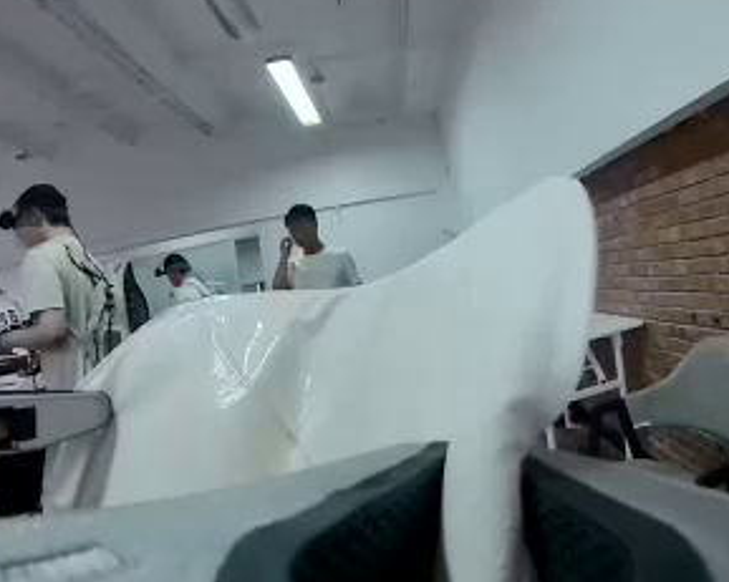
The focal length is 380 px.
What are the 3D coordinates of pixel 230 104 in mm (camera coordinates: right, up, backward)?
(-1564, 2029, -4028)

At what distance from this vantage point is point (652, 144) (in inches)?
40.49

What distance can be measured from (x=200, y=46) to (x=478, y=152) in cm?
258.8

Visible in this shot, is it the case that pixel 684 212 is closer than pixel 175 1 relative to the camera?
Yes

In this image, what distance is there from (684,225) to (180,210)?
521.2cm

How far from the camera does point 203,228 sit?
4807mm

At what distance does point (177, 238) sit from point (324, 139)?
2222 millimetres

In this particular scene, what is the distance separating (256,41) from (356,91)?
1.336 meters

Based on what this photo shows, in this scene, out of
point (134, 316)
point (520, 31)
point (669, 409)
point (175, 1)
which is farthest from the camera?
point (175, 1)

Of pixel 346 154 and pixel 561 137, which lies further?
pixel 346 154

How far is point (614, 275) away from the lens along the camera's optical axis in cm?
148.8

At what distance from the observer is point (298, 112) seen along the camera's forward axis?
3.595m

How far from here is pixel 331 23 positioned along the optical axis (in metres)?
2.719

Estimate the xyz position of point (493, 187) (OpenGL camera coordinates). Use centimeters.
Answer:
(98.4, 81.0, -277.8)

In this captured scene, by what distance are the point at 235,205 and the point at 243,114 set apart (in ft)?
3.639

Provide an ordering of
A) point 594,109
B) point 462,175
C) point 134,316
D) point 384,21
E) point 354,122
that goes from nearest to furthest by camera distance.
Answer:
point 594,109, point 134,316, point 384,21, point 462,175, point 354,122

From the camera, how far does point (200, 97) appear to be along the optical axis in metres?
3.792

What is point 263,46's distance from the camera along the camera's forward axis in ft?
9.802

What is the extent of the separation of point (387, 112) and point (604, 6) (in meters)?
3.795

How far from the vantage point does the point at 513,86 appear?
1.921 metres

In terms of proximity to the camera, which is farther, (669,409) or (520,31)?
(520,31)

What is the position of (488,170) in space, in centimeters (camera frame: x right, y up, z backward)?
(95.6, 96.5, -280.8)

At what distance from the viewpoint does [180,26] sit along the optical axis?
263.4cm
